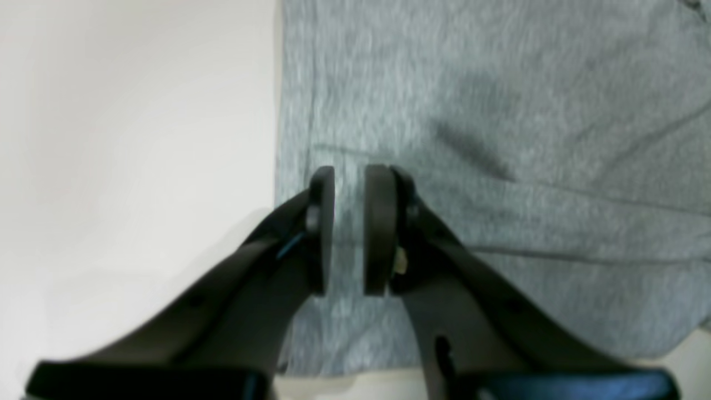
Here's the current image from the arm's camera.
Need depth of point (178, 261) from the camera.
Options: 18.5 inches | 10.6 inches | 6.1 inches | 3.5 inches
6.1 inches
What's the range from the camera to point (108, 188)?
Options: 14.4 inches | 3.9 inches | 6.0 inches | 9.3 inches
6.0 inches
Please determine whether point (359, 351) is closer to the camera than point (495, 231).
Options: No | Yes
Yes
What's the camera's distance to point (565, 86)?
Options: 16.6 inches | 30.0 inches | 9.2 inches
9.2 inches
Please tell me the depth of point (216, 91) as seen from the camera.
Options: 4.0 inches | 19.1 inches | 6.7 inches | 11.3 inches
6.7 inches
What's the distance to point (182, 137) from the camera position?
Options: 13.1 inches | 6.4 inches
6.4 inches
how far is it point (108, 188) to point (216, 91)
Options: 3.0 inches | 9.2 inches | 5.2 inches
3.0 inches
